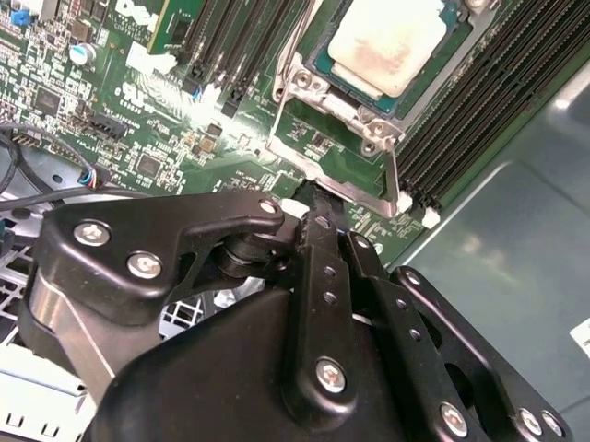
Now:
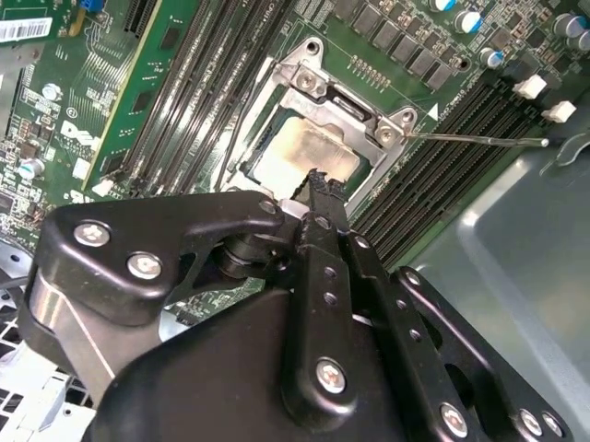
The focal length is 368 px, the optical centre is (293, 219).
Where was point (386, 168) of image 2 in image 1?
[470, 46]
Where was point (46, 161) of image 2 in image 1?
[98, 47]
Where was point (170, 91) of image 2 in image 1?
out of view
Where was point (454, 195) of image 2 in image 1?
[545, 76]
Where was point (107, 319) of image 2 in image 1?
on the gripper
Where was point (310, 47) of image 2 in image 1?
out of view
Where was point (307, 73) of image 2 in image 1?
out of view
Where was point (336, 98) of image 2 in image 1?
out of view
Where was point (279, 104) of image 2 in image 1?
out of view
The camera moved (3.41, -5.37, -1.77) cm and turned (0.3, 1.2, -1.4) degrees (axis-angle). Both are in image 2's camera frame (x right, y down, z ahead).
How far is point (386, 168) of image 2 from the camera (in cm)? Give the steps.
Same point in image 1: (470, 46)
Lens distortion: small
Corrected for the turn = (470, 46) rotated by (-0.3, -1.2, 1.4) degrees = (464, 54)
Shift in y = 54 − 168 = -114 px
Pixels from centre = 54 − 219 = -165 px
Depth = (focal length × move down − pixels from centre × move ahead) / shift = (368 × (-5.37) − (-165) × (-1.77)) / (-114) = (-1976.16 − 292.05) / (-114) = -2268.21 / (-114) = 19.9 cm
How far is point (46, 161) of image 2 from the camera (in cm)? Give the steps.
Same point in image 1: (98, 47)
Lens distortion: small
Corrected for the turn = (98, 47) rotated by (-0.3, -1.2, 1.4) degrees = (93, 43)
Shift in y = 43 − 161 = -118 px
Pixels from centre = 43 − 219 = -176 px
Depth = (focal length × move down − pixels from centre × move ahead) / shift = (368 × (-5.37) − (-176) × (-1.77)) / (-118) = (-1976.16 − 311.52) / (-118) = -2287.68 / (-118) = 19.4 cm
